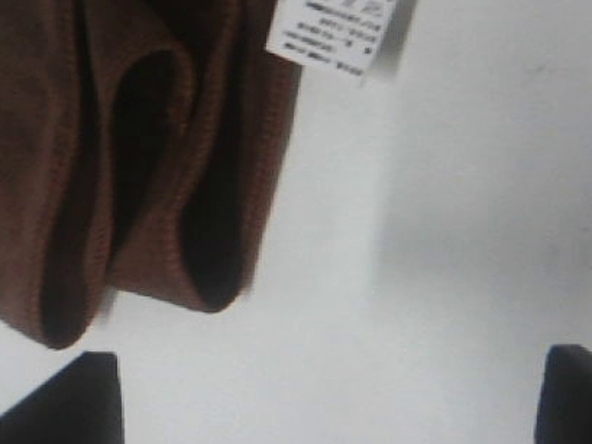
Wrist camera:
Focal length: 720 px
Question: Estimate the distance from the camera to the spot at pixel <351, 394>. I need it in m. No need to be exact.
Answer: About 0.20 metres

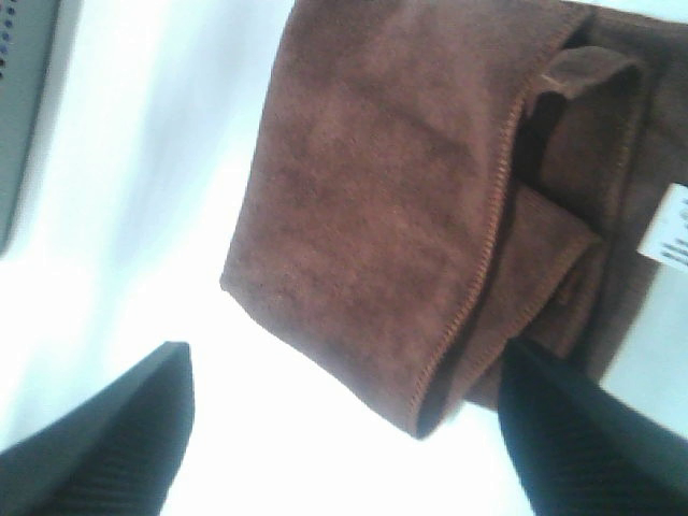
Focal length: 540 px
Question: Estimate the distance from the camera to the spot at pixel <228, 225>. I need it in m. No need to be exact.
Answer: About 0.32 metres

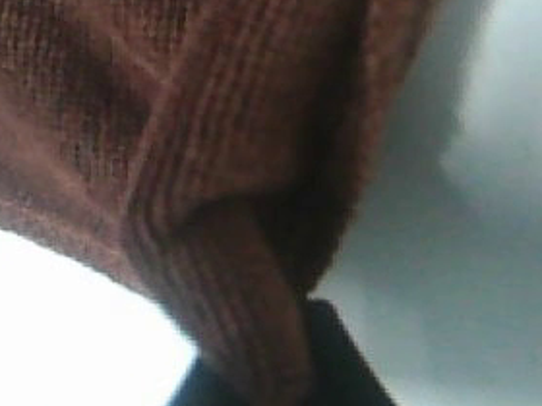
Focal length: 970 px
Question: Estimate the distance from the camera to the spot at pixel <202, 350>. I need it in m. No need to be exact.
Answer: About 0.10 metres

